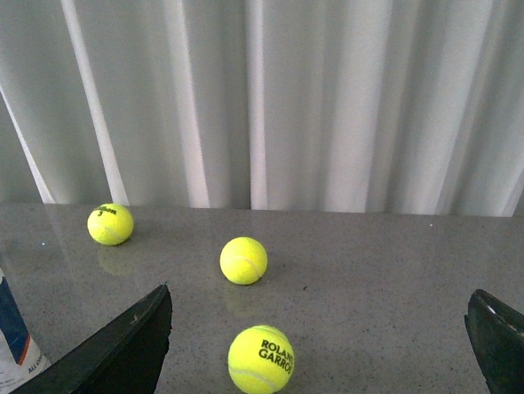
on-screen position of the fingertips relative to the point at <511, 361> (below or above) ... above
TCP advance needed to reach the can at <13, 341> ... 14 cm
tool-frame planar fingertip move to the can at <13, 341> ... left 25 cm; down 18 cm
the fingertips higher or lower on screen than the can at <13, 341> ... higher
